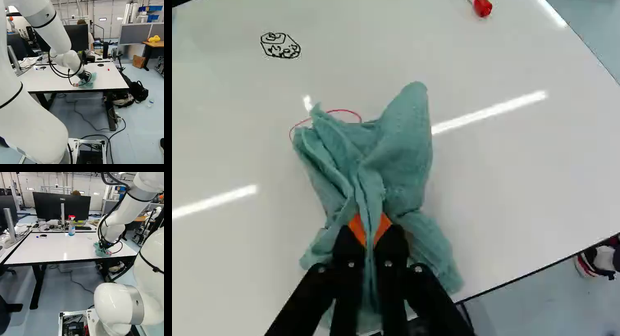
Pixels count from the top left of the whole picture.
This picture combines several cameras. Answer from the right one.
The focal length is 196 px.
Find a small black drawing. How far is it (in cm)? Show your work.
Location: (280, 44)
Opposite edges: (261, 45), (299, 45)
Size in pixels = 299 - 261 = 38 px
Actual size ≈ 6.1 cm
Depth = focal length × actual size / size in pixels = 196 × 6.1 / 38 = 31.5 cm
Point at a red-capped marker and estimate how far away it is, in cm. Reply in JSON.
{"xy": [481, 3], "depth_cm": 27.4}
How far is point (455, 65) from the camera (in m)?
0.267
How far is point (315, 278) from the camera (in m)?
0.117
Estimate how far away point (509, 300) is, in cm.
82.7
